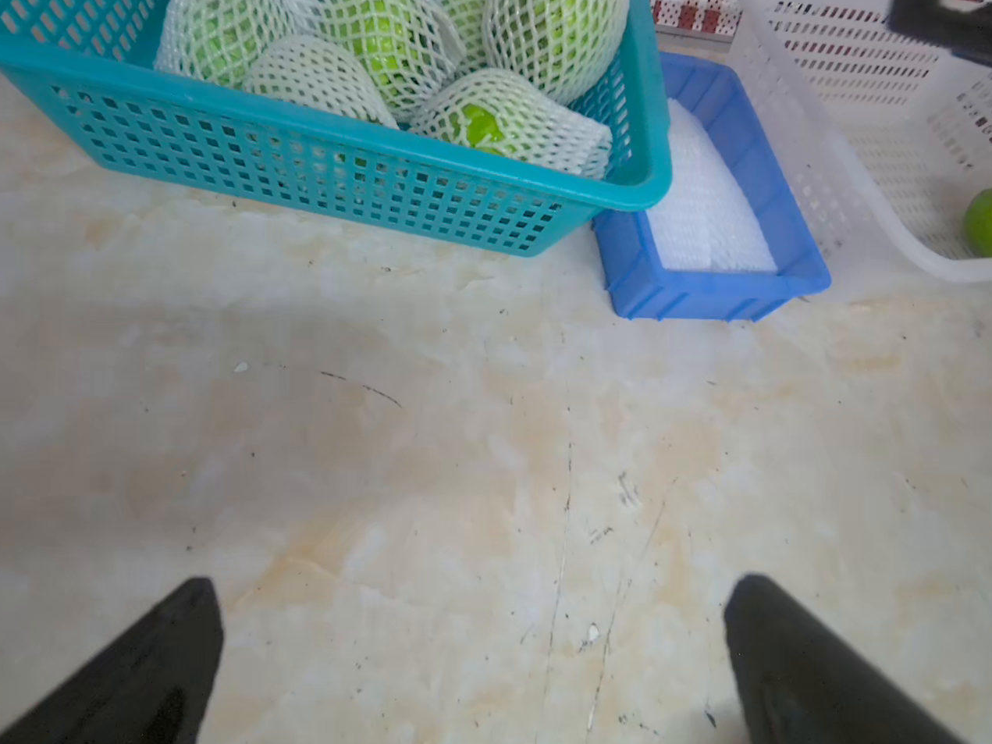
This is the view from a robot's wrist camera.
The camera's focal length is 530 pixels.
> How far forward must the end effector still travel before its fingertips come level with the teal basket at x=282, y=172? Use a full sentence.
Moving straight along its axis, the tool tip reaches the level of the teal basket at x=282, y=172 after 22.4 cm.
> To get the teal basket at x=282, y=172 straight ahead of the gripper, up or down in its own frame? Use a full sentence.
For pointing at the teal basket at x=282, y=172, the required vertical shift in the gripper's own frame is up.
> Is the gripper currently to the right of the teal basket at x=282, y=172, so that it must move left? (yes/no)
yes
